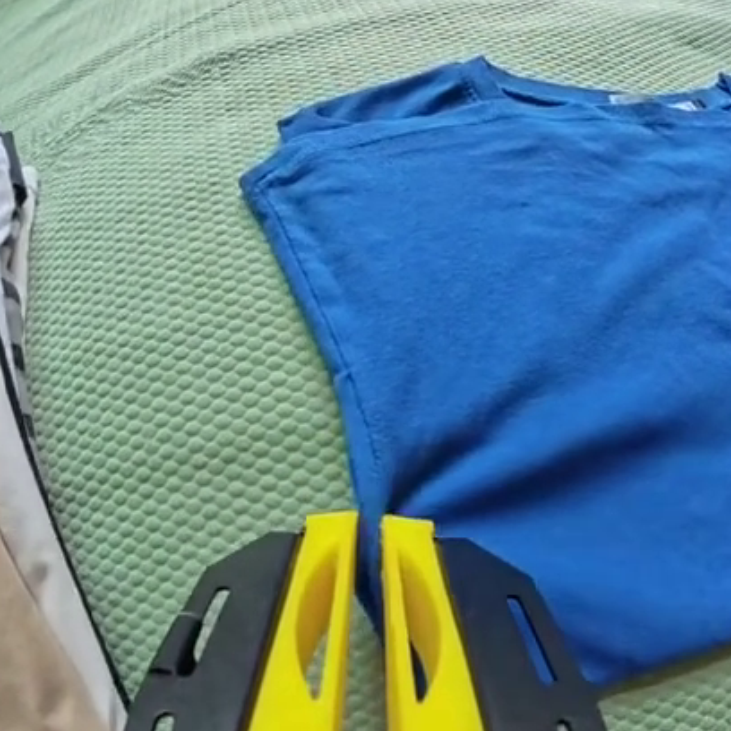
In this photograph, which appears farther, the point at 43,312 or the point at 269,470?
the point at 43,312

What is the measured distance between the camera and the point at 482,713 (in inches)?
2.52

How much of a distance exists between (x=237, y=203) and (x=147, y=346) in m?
0.091

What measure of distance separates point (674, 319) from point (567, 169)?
10.2 centimetres

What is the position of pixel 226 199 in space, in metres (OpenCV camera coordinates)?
(-0.072, -0.092, 0.269)

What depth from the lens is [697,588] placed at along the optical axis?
167 millimetres

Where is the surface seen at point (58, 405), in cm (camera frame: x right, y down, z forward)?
(-14.9, 1.0, 22.5)

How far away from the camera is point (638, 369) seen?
0.213 meters

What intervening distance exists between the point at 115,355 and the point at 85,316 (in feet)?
0.118

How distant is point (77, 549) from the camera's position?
0.622ft

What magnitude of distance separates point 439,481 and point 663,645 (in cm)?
11.5

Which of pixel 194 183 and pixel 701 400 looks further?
pixel 194 183

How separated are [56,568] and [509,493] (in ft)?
0.588

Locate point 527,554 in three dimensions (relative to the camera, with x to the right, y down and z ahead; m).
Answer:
(0.064, 0.070, 0.179)

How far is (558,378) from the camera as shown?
213 millimetres

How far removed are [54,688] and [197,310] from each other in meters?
0.173

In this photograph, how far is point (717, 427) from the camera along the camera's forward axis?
19.9 cm

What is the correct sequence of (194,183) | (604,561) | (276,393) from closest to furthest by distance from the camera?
(604,561), (276,393), (194,183)

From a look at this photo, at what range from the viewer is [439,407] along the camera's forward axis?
206 millimetres

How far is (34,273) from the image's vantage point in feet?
0.880

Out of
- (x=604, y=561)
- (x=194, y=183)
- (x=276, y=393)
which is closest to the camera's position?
(x=604, y=561)

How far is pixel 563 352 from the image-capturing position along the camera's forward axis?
218 millimetres
